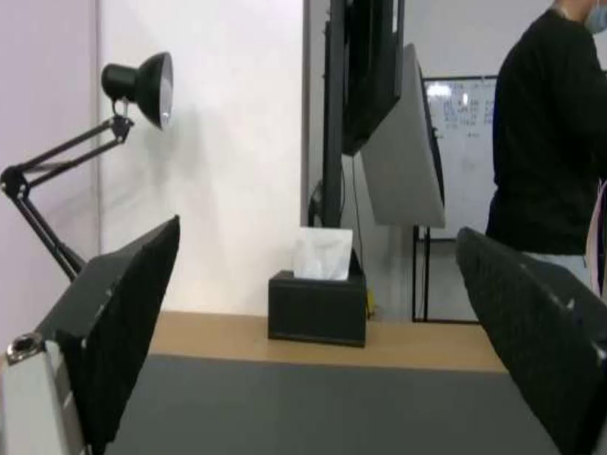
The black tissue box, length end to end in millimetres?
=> About 194 mm
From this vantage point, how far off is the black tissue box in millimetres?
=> About 727 mm
